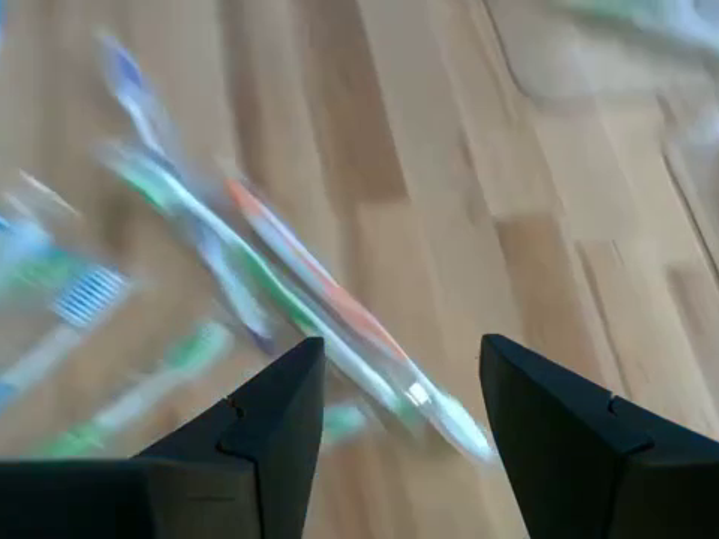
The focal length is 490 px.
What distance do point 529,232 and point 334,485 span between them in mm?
165

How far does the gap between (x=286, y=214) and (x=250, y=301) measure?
0.170 feet

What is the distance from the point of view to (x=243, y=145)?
0.872ft

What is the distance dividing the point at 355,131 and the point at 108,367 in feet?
0.58

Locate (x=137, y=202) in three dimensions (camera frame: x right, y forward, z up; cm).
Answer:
(-11.4, 24.8, 3.4)

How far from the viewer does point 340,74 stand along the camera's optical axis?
0.29 meters

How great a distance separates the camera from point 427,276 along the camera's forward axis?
25.3 centimetres

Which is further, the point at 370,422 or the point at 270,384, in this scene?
the point at 370,422

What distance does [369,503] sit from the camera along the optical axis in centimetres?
21.6

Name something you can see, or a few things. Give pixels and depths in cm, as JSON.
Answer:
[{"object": "pink-handled brush", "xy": [327, 301], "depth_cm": 24.2}]

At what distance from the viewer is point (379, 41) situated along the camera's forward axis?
0.30 metres

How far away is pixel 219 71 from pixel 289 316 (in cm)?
15.3

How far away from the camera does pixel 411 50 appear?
30.0 cm

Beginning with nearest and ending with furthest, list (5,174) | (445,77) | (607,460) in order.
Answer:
(607,460), (5,174), (445,77)

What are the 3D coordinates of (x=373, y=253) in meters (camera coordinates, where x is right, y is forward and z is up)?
(0.007, 0.254, 0.008)

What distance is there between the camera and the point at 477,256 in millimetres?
260

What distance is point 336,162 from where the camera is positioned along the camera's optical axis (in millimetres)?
269

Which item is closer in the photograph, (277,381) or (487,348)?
(277,381)
